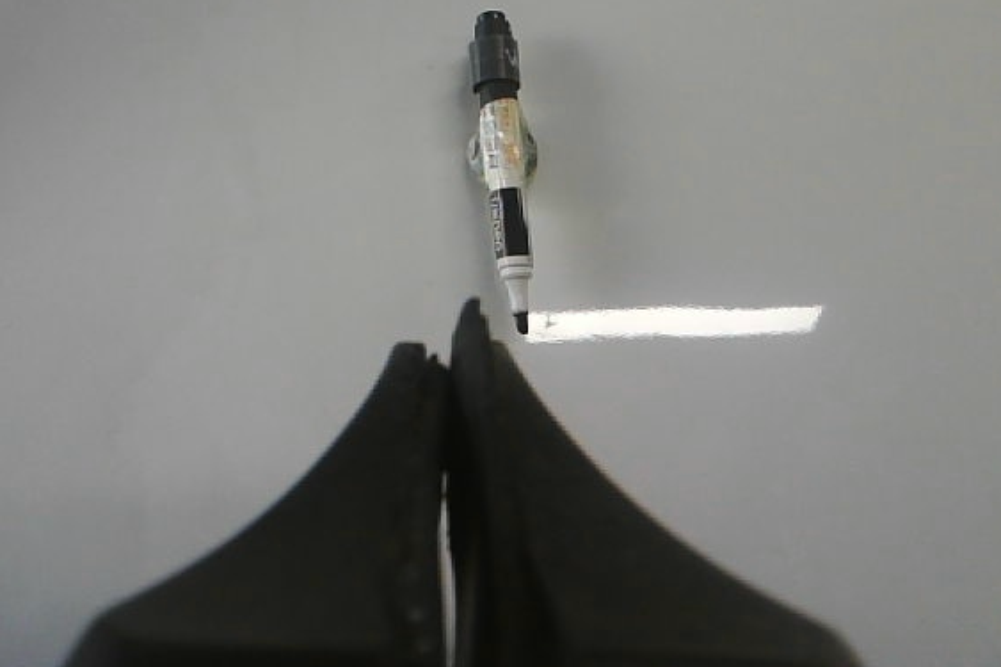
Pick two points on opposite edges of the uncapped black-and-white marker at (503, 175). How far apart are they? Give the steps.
Real span ~ 11.3 cm
Opposite edges: (503, 13), (503, 281)
Span in the image = 281 - 13 = 268 px
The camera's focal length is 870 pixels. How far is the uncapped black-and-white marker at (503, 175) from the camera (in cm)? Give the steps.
Depth = focal length * real span / span in the image = 870 * 11.3 / 268 = 36.7 cm
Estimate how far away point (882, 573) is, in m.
0.337
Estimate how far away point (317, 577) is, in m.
0.065
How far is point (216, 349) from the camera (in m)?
0.358
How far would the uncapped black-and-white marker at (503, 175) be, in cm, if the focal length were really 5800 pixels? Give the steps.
Depth = focal length * real span / span in the image = 5800 * 11.3 / 268 = 244.6 cm
